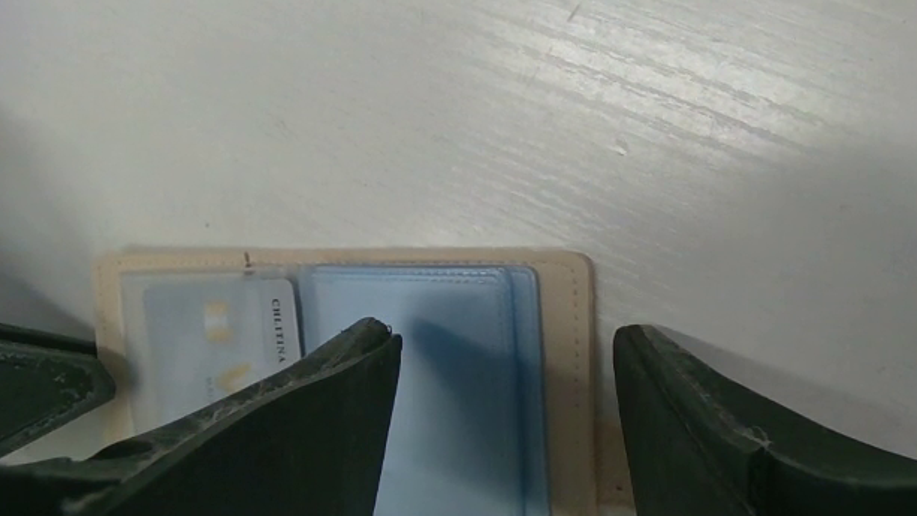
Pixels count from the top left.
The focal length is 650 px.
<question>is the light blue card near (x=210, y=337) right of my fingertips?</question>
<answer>no</answer>
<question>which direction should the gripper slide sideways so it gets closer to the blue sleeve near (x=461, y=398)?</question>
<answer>left</answer>
